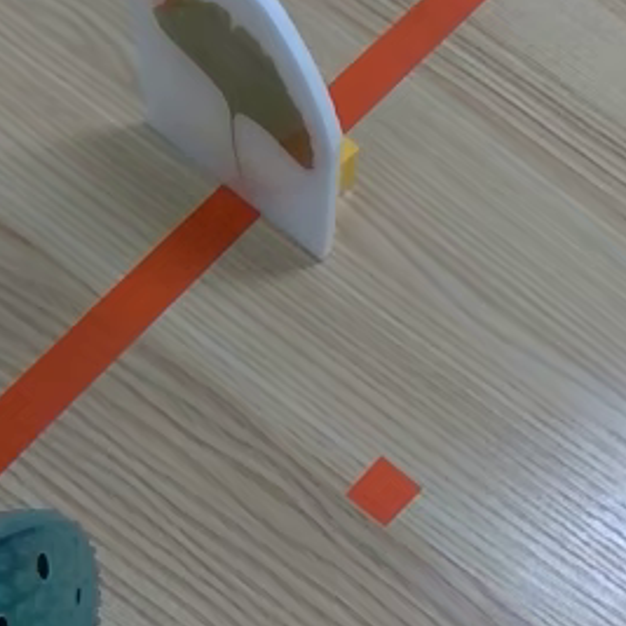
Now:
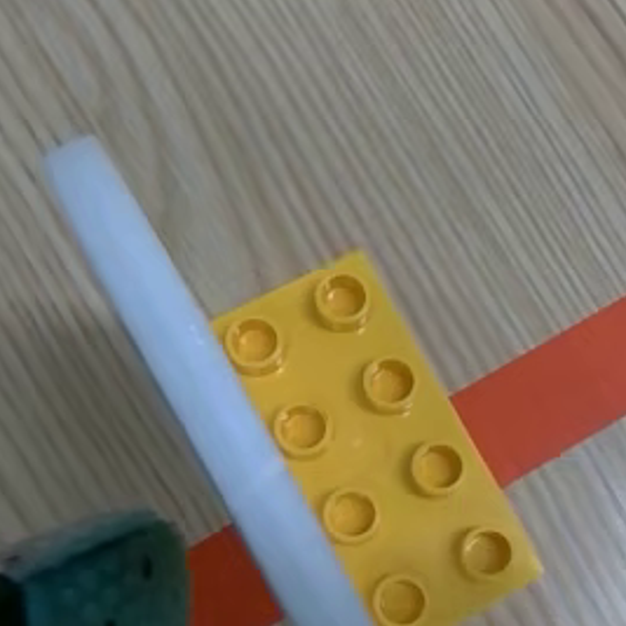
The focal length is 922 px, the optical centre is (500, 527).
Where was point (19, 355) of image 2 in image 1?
[88, 152]
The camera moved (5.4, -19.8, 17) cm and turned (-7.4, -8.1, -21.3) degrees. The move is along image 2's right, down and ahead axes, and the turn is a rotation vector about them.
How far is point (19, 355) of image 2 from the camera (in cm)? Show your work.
Match in image 1: (88, 152)
Lens distortion: small
Without the rotation = (88, 152) rotated by (7.4, 8.1, 21.3) degrees = (398, -81)
Shift in y = -81 - 355 = -436 px
Pixels from centre = -81 - 527 = -608 px
Depth = (focal length * move down - pixels from centre * move ahead) / shift = (922 * (-19.8) - (-608) * 17) / (-436) = (-18255.6 - (-10336)) / (-436) = -7919.6 / (-436) = 18.2 cm
